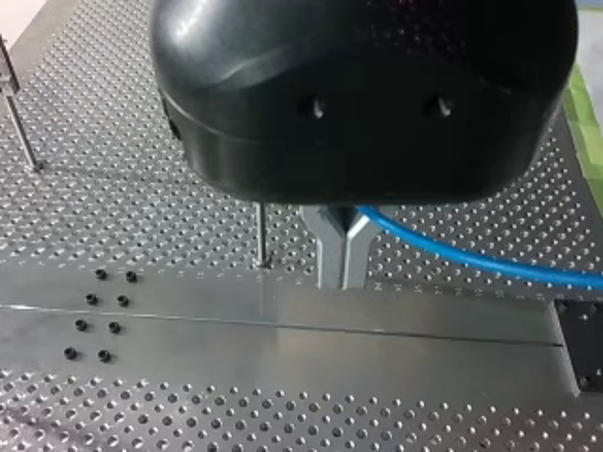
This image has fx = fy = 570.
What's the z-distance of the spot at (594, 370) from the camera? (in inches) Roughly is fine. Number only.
20
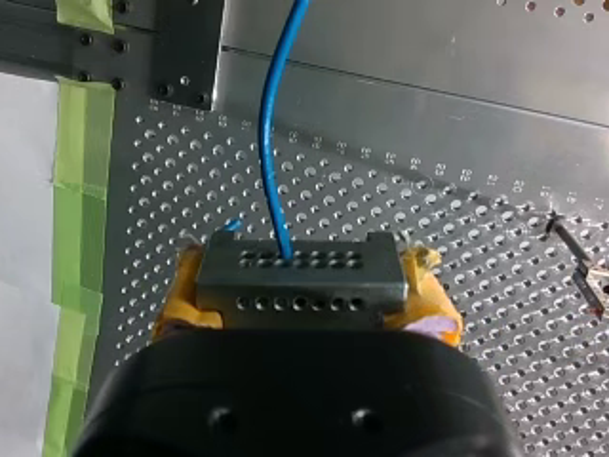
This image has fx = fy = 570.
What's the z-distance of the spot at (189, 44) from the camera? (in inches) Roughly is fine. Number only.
19
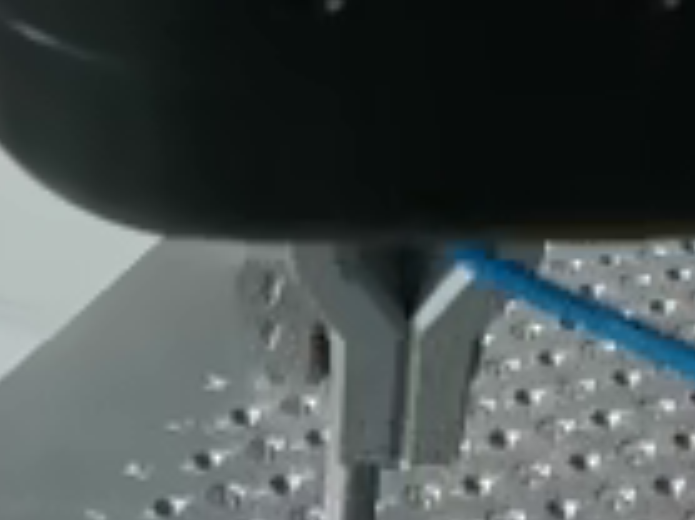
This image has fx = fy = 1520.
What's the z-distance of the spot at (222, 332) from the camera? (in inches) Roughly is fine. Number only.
16
